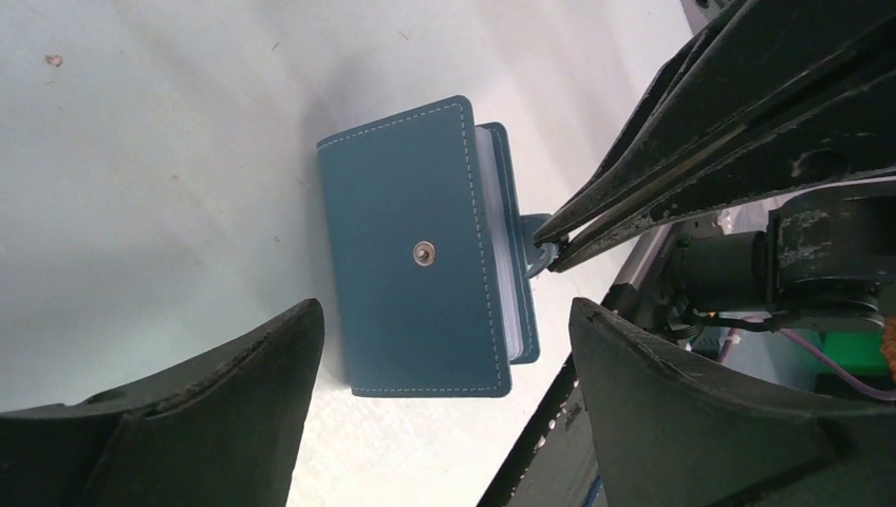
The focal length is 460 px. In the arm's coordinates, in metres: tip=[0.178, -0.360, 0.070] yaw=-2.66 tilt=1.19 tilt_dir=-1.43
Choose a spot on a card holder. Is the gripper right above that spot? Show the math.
Card holder: at (417, 264)
Where the gripper would land: (413, 311)
Error right in the image ≈ 0.000 m
Error up in the image ≈ 0.017 m
Image right, in the arm's axes = (cos(yaw), sin(yaw)) = (cos(-2.66), sin(-2.66)) = (-0.886, -0.463)
Image up, in the arm's axes = (-sin(yaw), cos(yaw)) = (0.463, -0.886)
Move = error right × image right + error up × image up = 0.000 × (-0.886, -0.463) + 0.017 × (0.463, -0.886) = (0.008, -0.015) m
Goal = tip + move = (0.178, -0.360) + (0.008, -0.015) = (0.186, -0.375) m
Distance to move = √(0.008² + (-0.015)²) = 0.017 m
Lined up (within 0.02 m)? 0.017 < 0.02, so yes
